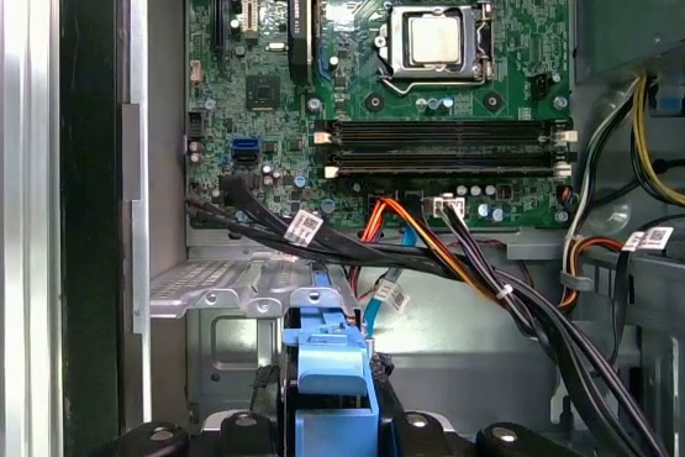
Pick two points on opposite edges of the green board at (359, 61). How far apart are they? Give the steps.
Actual span: about 24.3 cm
Edge pixels: (189, 61), (569, 61)
Span in the image = 569 - 189 = 380 px
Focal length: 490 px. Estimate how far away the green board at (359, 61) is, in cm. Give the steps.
Distance from the camera = focal length * actual span / span in the image = 490 * 24.3 / 380 = 31.3 cm
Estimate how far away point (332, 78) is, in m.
0.312
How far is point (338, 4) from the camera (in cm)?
31.3
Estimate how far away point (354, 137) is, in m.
0.302
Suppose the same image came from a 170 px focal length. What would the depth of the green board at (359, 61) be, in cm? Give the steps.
Distance from the camera = focal length * actual span / span in the image = 170 * 24.3 / 380 = 10.9 cm
